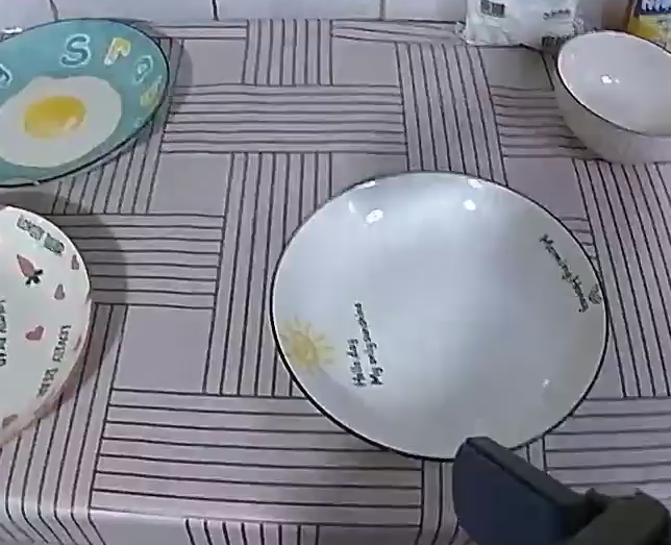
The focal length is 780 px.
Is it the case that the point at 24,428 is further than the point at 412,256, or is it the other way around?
the point at 412,256

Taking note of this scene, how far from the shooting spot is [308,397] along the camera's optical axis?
1.336 feet

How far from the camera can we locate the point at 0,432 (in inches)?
16.04

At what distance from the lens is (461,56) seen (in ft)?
2.072

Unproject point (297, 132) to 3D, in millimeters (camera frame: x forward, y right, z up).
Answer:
(574, -27, 103)

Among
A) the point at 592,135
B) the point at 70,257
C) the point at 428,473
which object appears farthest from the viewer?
the point at 592,135

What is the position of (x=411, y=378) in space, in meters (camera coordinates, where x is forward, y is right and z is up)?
(0.446, 0.044, -0.060)

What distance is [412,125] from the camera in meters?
0.581

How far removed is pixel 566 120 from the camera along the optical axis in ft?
1.780

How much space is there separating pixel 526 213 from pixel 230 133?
22.7cm

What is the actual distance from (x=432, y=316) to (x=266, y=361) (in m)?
0.104

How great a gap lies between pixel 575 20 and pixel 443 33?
0.384 ft

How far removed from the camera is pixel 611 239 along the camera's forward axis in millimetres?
516

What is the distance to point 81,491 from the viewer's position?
0.408m

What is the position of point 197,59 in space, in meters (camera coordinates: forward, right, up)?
(0.626, -0.111, 0.177)

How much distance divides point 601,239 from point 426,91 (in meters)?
0.185

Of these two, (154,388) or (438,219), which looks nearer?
(154,388)

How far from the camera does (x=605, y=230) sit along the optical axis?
0.521 m

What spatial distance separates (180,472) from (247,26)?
1.319ft

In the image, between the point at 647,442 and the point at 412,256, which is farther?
the point at 412,256

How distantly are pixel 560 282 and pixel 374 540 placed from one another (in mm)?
191

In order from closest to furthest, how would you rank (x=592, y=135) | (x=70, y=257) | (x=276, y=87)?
(x=70, y=257) → (x=592, y=135) → (x=276, y=87)

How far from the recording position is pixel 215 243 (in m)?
0.513
